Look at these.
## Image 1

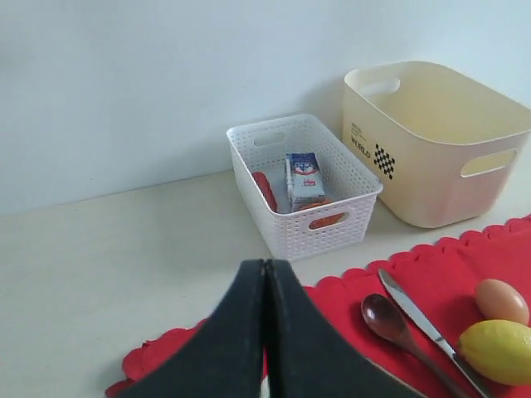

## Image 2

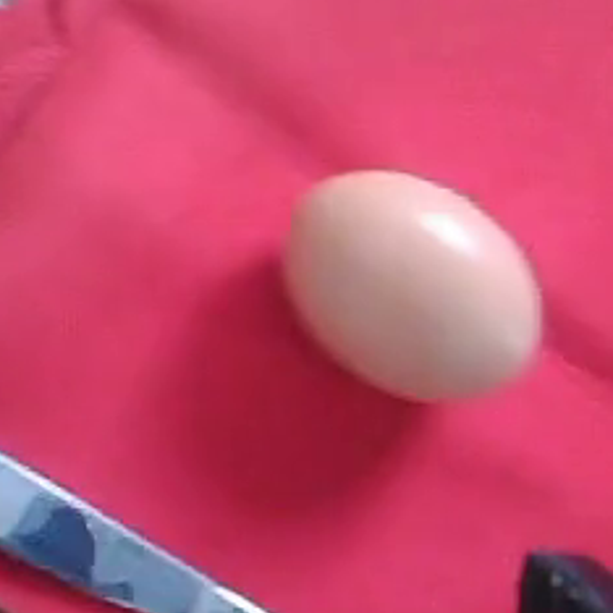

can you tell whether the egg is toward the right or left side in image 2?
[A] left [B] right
B
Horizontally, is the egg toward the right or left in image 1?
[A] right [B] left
A
